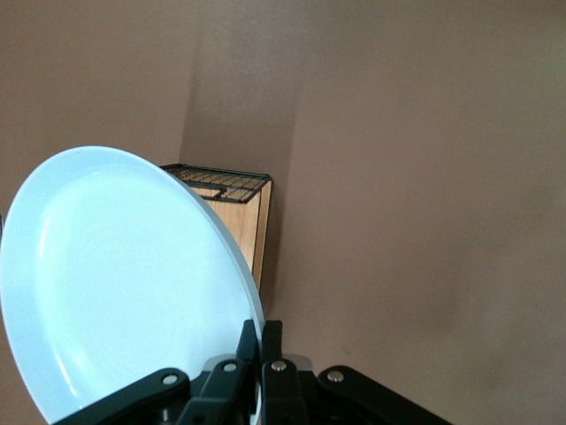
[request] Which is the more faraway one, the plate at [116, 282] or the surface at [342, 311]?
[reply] the surface at [342, 311]
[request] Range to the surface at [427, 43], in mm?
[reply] 507 mm
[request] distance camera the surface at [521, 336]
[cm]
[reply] 59.6 cm
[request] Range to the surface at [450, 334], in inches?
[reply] 23.7 in
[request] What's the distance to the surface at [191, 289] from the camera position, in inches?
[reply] 6.7 in
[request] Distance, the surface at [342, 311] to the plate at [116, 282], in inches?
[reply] 18.7 in
